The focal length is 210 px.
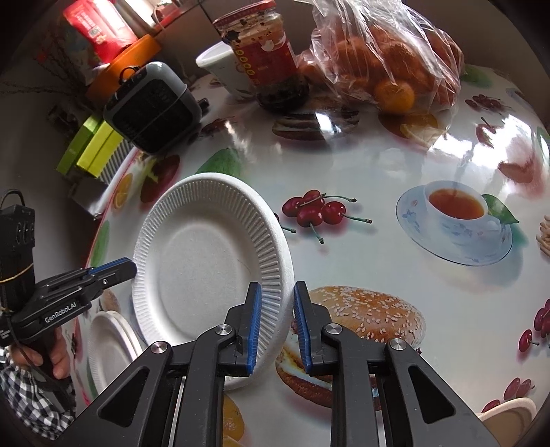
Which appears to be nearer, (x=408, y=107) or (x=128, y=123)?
(x=408, y=107)

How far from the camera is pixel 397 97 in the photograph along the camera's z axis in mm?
140

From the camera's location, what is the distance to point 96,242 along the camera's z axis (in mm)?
292

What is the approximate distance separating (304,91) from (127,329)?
321 mm

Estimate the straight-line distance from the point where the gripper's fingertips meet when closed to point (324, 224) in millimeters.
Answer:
59

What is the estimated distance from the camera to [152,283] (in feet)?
0.580

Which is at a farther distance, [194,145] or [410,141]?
[194,145]

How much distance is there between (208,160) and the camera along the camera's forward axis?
229 millimetres

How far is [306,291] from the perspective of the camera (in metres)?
0.109

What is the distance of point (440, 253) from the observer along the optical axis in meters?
0.109

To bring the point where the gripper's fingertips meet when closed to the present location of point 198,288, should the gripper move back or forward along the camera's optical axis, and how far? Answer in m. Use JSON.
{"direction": "forward", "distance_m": 0.029}

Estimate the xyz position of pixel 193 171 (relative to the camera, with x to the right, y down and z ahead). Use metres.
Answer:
(-0.096, -0.074, 0.232)

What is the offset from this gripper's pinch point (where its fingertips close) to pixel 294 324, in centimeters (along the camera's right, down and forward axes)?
(1.2, 2.3, 0.0)

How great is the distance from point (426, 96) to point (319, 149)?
0.126 meters

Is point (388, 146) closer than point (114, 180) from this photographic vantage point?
Yes

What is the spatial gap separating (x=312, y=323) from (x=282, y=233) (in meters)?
0.058

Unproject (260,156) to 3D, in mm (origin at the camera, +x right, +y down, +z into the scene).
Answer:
(-14, -75, 198)

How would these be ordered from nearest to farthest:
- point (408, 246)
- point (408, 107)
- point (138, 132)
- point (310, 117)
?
point (408, 246)
point (408, 107)
point (310, 117)
point (138, 132)

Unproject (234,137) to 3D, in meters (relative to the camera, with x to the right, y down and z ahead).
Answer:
(-0.047, -0.113, 0.228)

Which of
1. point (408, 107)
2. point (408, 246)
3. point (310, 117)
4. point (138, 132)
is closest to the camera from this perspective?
point (408, 246)

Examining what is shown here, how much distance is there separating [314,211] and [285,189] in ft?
0.112

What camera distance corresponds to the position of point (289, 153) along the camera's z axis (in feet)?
0.611

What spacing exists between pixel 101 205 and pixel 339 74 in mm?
521

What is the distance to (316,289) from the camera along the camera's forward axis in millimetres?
134

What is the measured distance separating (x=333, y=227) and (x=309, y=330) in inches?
3.33

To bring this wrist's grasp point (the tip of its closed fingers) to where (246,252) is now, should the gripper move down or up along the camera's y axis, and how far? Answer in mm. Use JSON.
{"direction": "up", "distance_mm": 23}

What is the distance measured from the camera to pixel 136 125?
0.716ft
